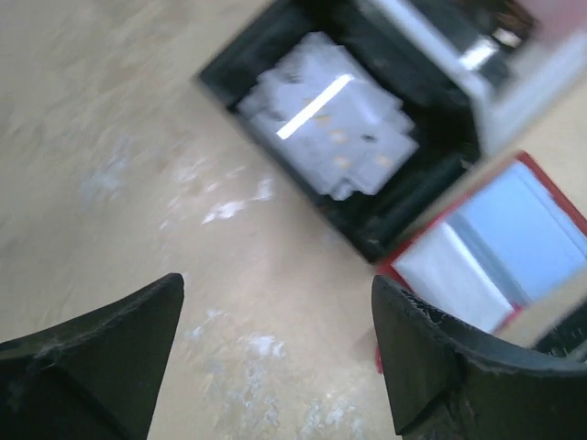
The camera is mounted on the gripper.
Operator: What's the depth to the spot at pixel [281, 390]?
a: 0.31 m
b: 0.15 m
c: 0.45 m
d: 0.22 m
Robot: a
Operator: In this image, is the spot at pixel [487, 171] over 0.6 m away from the camera?
a: No
b: Yes
Robot: a
Operator: Need depth of the spot at pixel [333, 332] from the camera.
a: 0.31 m
b: 0.49 m
c: 0.19 m
d: 0.12 m
Robot: a
Operator: Between the spot at pixel [503, 286] and the spot at pixel [333, 332], how far is it?
a: 0.08 m
b: 0.15 m
c: 0.04 m
Robot: b
